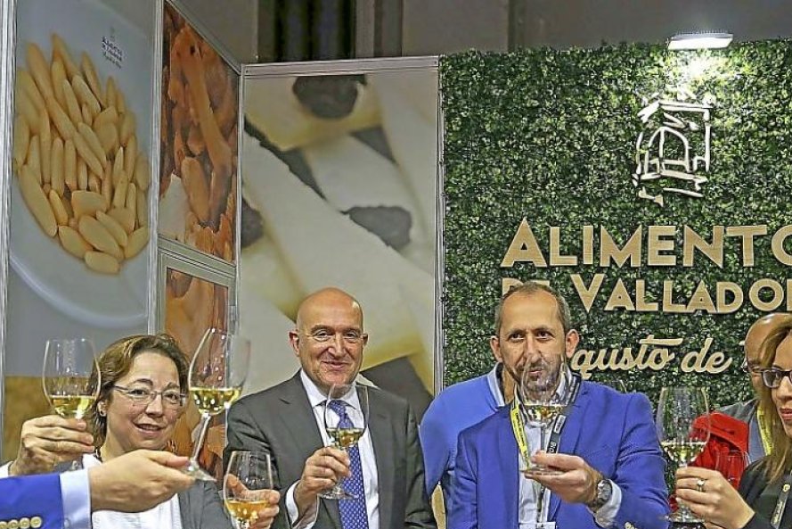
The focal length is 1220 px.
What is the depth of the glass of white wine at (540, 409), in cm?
295.9
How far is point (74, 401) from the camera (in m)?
2.44
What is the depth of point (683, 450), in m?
2.79
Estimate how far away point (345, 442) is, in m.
2.86
